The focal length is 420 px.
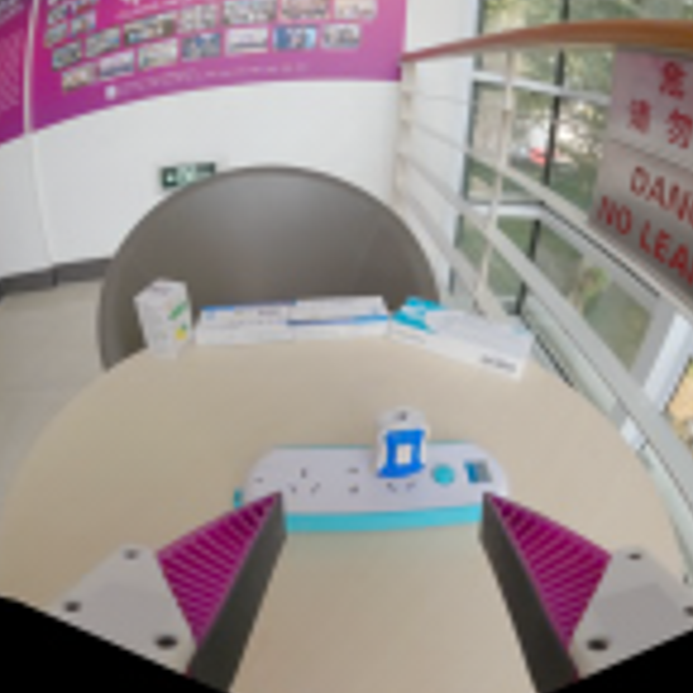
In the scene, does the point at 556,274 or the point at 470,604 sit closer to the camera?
the point at 470,604

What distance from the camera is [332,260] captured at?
106.3 centimetres

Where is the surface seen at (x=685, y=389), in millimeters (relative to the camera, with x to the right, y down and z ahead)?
(1338, 178, 1249)

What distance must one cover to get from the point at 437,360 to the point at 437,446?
147 millimetres

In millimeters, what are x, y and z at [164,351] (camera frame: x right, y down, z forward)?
(-205, 6, 440)

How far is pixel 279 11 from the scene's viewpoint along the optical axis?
153.0 cm

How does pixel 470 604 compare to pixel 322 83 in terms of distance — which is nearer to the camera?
pixel 470 604

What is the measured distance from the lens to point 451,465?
29.3 cm

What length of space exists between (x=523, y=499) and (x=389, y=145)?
6.880 feet

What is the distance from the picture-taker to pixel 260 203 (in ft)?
3.377

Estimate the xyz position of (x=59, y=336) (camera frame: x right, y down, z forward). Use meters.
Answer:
(-1.565, -0.047, 1.864)

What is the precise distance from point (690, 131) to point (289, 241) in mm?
924

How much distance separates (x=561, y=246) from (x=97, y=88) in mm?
2822

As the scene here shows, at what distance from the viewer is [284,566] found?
259 millimetres

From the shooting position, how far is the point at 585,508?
280mm

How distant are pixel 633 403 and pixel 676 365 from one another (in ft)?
3.711

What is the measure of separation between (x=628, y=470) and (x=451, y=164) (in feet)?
7.072

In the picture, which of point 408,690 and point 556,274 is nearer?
point 408,690

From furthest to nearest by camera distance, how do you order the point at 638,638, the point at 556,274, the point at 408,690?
1. the point at 556,274
2. the point at 408,690
3. the point at 638,638

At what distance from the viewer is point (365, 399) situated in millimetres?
396

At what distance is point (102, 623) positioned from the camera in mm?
67

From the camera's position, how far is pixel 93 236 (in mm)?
2179

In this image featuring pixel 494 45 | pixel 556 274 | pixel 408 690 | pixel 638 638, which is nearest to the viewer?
pixel 638 638
